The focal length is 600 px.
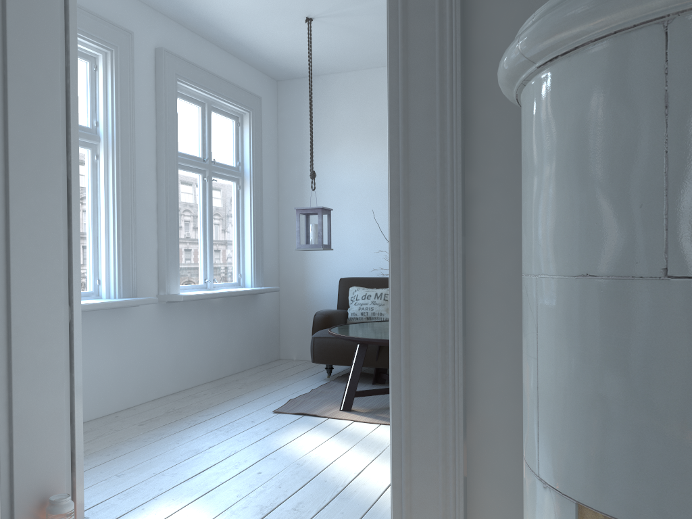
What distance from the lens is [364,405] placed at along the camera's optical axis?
405cm

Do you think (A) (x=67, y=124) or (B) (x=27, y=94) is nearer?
(B) (x=27, y=94)

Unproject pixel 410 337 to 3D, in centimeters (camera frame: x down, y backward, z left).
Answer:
(16, -141, -15)

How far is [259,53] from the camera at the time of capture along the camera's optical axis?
5240 mm

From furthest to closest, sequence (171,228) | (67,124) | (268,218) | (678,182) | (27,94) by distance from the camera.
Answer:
(268,218)
(171,228)
(67,124)
(27,94)
(678,182)

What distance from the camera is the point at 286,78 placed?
5974mm

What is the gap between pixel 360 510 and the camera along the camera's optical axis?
2.34m

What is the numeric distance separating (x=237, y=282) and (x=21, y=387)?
3487mm

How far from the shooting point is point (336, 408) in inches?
156

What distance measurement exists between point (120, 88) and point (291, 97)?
2.34 meters

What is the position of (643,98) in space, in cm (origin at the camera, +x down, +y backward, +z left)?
(-21, -74, -37)

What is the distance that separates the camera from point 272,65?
5.58m

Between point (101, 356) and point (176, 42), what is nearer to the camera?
point (101, 356)

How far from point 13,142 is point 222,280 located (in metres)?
3.35

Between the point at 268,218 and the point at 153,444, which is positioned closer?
the point at 153,444

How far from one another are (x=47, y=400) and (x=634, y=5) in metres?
2.08

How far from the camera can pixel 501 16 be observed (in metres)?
1.37

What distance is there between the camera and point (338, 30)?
4.75 meters

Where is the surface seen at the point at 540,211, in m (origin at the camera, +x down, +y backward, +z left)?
(-0.09, -0.92, -0.30)

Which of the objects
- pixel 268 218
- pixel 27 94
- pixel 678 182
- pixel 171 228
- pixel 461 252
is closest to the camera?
pixel 678 182

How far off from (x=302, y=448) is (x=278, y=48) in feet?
11.4

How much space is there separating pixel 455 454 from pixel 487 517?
18 cm

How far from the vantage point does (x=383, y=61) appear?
548 centimetres
